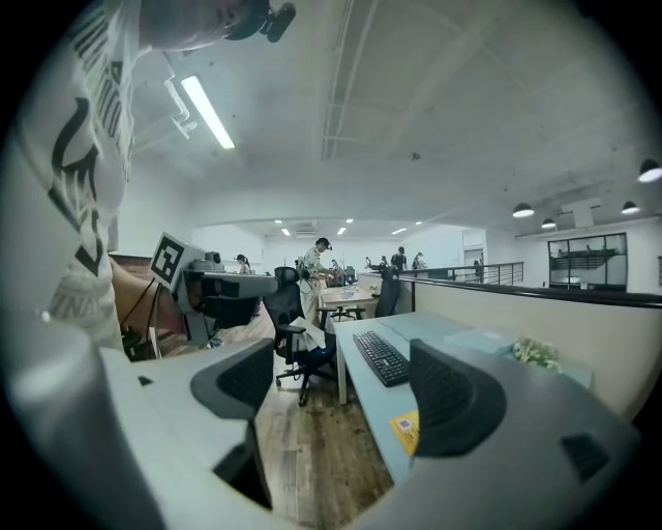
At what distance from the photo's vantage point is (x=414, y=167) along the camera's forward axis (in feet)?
9.705

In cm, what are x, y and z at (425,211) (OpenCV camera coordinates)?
(207.1, -118.0, 329.6)

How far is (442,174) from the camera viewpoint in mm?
2990

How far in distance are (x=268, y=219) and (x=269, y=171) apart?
40.24 inches

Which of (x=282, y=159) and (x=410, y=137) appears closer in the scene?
(x=410, y=137)

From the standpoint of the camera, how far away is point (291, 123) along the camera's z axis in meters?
1.924

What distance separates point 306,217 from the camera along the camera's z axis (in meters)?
2.944

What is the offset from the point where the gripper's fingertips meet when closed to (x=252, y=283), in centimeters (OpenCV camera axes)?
(-11.3, -2.3, 9.7)

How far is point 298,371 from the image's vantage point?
127.4 cm

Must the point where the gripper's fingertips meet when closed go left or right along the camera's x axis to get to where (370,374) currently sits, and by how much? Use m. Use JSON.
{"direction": "right", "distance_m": 0.133}

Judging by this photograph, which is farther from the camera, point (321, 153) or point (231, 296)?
point (321, 153)

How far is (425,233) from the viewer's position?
5452 mm

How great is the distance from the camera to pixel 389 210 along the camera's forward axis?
3171 mm

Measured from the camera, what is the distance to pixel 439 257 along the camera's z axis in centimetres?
522.9

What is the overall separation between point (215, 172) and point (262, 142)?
4.471ft

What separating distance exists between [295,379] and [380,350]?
4.063ft

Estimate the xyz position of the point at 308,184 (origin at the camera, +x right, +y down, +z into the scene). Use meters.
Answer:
(-0.578, -1.530, 2.879)

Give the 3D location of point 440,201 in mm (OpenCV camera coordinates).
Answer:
(2490, -1470, 3251)

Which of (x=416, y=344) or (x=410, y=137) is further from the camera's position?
(x=410, y=137)

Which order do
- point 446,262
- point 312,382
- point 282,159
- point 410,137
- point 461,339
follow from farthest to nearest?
point 446,262
point 282,159
point 410,137
point 312,382
point 461,339

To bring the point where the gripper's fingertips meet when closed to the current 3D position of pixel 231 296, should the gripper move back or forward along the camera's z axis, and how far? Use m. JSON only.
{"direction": "forward", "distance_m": 0.082}

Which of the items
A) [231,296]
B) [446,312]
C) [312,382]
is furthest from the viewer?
[312,382]

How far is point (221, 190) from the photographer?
2.641 metres

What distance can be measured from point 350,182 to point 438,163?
7.009ft

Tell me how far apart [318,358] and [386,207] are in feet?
9.964

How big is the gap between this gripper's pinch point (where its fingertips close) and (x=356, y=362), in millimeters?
627

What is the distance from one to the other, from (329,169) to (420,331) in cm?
316.5
